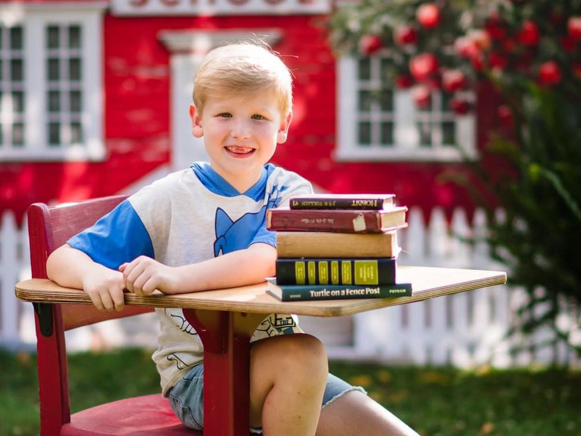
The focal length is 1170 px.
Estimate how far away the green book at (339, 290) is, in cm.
282.8
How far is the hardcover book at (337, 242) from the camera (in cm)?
286.9
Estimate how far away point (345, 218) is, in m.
2.877
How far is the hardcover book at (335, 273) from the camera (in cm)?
285.7
